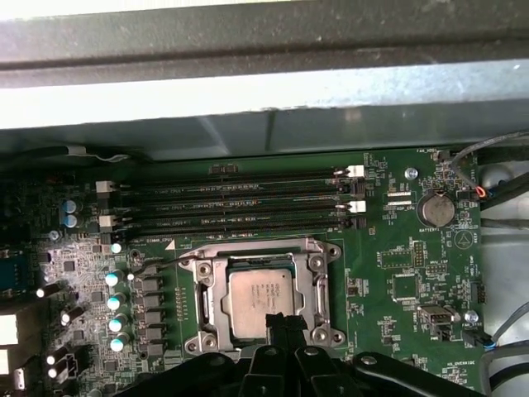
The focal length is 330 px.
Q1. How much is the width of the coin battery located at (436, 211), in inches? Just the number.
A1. 0.9

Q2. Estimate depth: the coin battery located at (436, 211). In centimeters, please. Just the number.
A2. 20.2

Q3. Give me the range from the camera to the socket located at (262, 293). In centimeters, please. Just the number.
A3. 20.1

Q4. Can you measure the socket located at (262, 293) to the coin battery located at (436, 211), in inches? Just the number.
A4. 4.7

